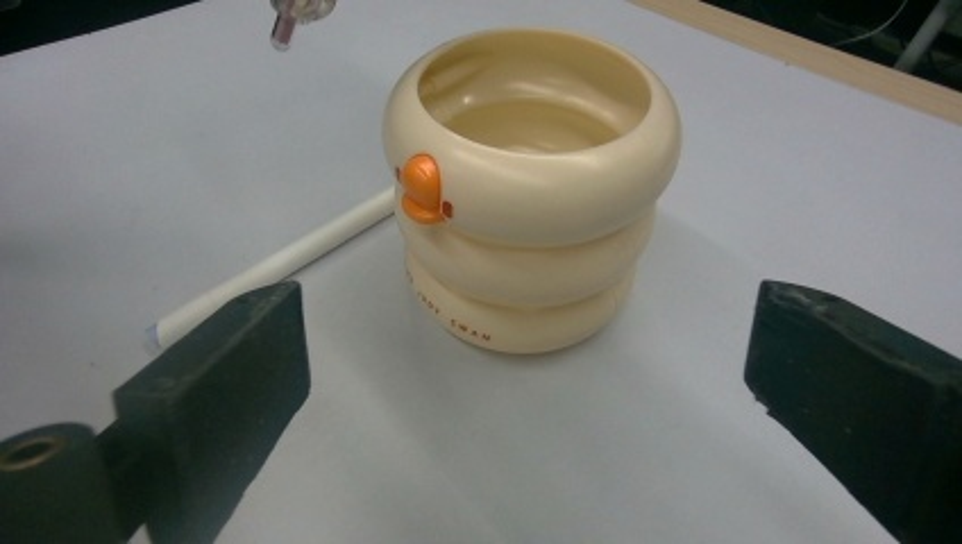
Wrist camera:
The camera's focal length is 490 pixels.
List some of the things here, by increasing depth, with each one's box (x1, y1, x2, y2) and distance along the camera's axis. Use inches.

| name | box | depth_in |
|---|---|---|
| cream ribbed cup | [383, 29, 681, 354] | 5.4 |
| white stick | [147, 188, 395, 351] | 9.6 |

